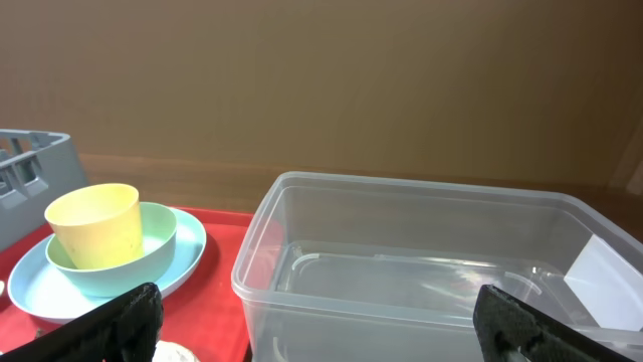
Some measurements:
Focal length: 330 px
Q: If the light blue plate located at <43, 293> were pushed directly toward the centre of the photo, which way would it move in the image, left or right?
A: Right.
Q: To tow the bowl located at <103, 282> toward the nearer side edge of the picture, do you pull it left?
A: Yes.
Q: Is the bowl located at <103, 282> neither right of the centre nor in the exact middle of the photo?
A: Yes.
